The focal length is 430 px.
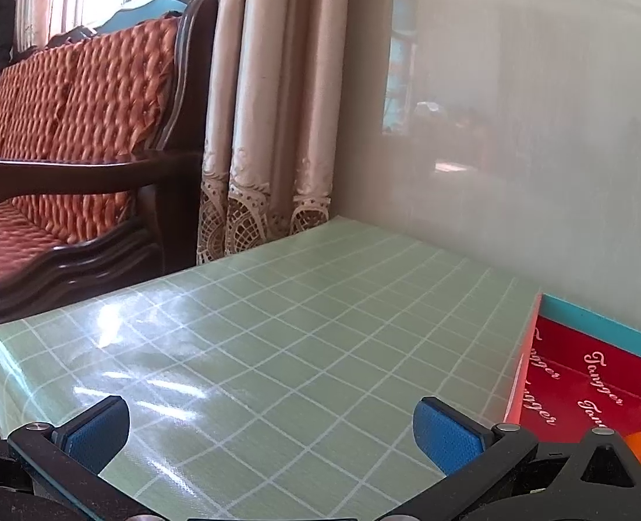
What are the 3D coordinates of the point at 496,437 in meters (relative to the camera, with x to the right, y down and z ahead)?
(0.044, 0.042, 0.094)

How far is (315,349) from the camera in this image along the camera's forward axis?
32.6 cm

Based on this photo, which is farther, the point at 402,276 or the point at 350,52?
the point at 350,52

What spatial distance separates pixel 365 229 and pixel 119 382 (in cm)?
45.4

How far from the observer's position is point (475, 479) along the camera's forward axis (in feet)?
0.24

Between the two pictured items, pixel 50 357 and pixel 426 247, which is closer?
pixel 50 357

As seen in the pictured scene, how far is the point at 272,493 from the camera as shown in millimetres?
193

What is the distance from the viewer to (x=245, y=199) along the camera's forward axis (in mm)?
654

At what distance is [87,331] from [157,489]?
0.529ft

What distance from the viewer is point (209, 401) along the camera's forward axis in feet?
0.82

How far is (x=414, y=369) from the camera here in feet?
1.04

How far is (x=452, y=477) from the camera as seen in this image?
74 millimetres

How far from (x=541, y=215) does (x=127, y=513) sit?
2.011ft

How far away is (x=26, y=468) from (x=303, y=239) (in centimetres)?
49.7

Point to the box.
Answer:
[611, 336]

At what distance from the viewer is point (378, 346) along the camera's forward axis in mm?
342

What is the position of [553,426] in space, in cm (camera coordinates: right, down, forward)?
(17.2, 11.4, 26.5)

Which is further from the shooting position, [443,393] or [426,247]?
[426,247]
